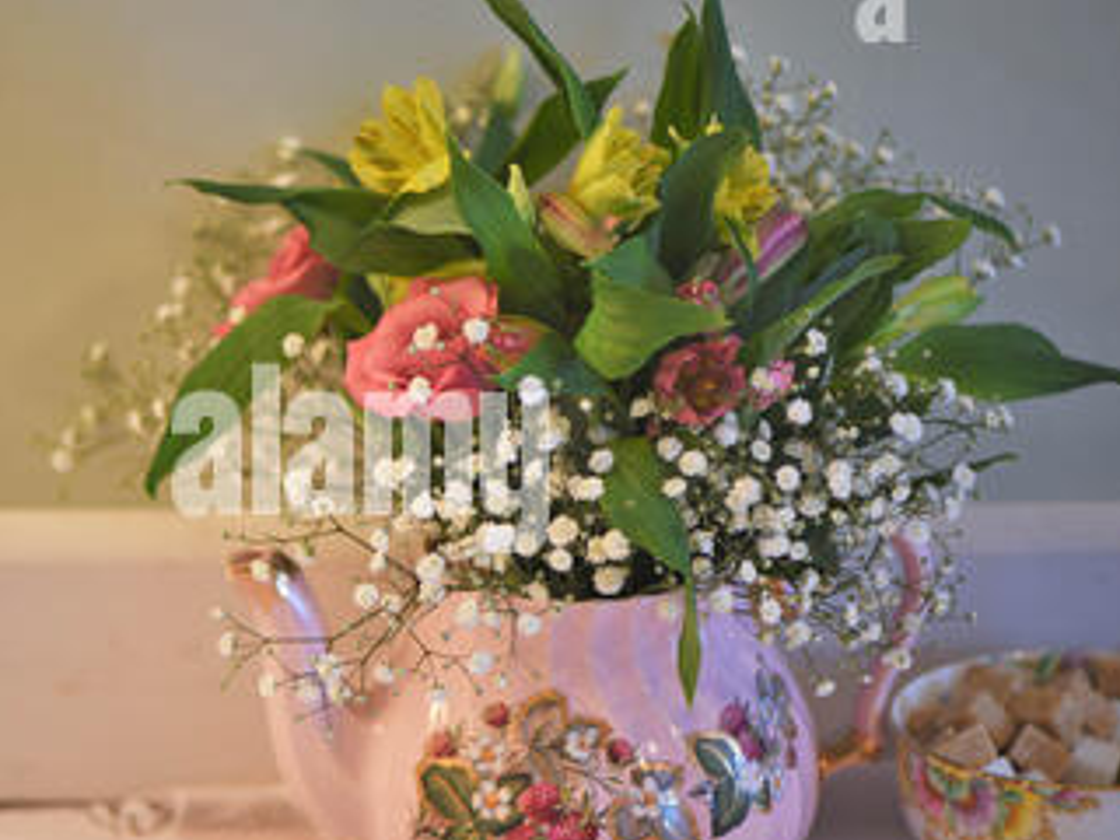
Question: The green leaf seen at (351, 229) length?
Answer: 9.6 centimetres.

Question: open gripper how much for the green leaf seen at (351, 229)?
Answer: 2.6 centimetres.

Question: the red flower seen at (435, 351) broader than 2.9 centimetres
Write 1 for yes and 0 for no.
Answer: 1

Question: What's the distance to the red flower seen at (435, 351) from the camera position?
Answer: 74.0 centimetres.

